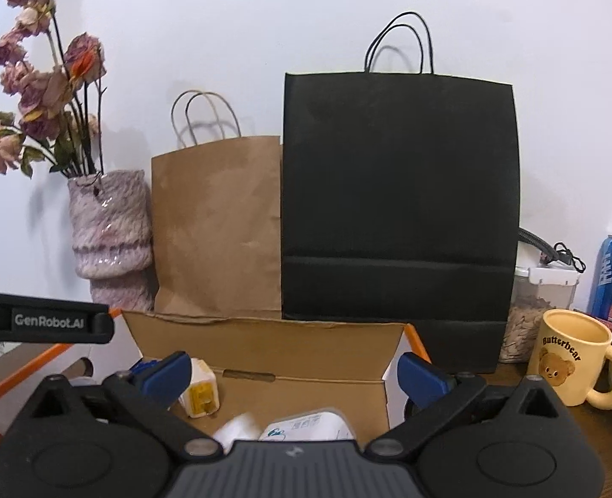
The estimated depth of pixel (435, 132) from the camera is 11.3 in.
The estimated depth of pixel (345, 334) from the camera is 11.8 in.
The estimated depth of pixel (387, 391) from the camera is 11.0 in.
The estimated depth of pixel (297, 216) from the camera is 12.8 in.
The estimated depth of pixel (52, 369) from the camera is 8.1 in.
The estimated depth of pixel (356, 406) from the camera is 10.7 in.
